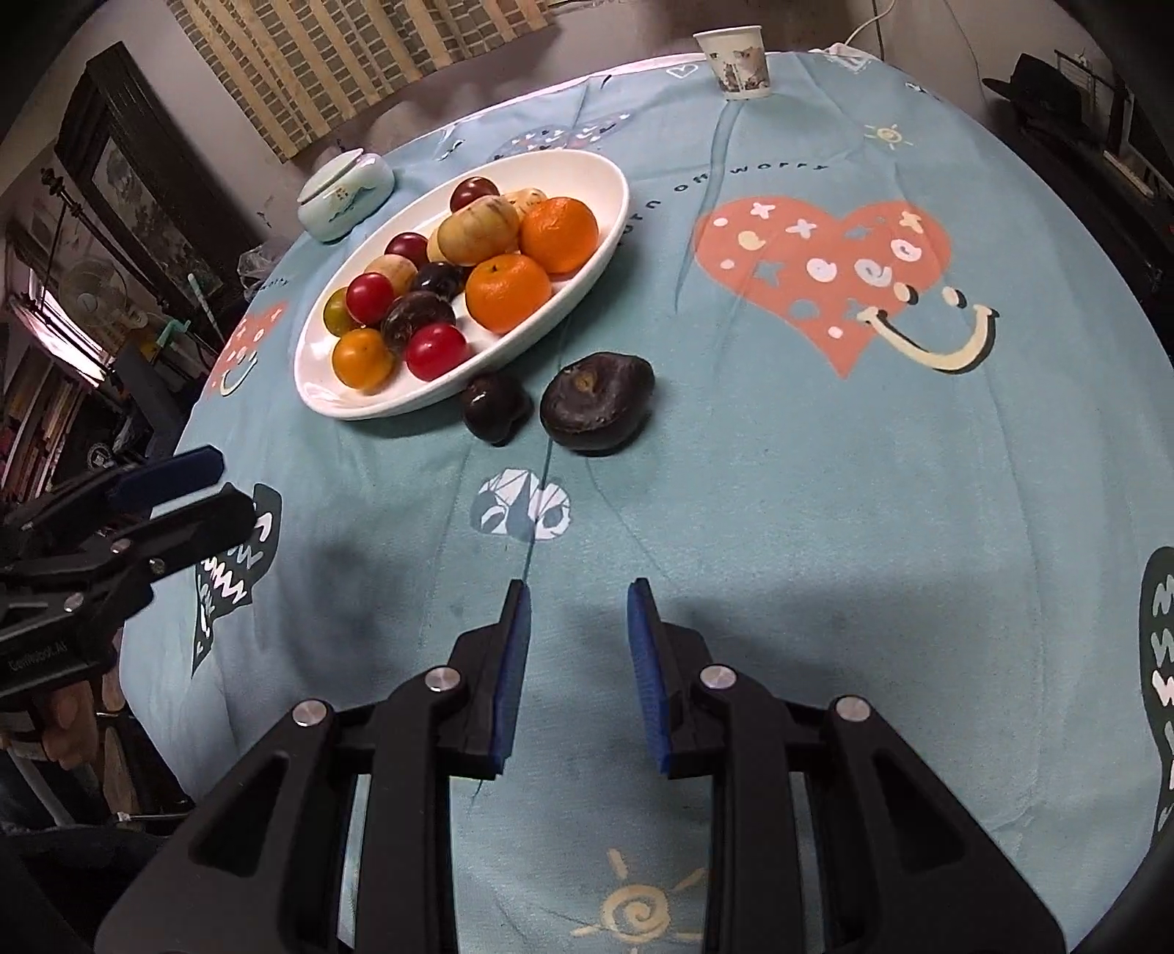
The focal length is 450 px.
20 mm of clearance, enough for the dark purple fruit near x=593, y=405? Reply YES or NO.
NO.
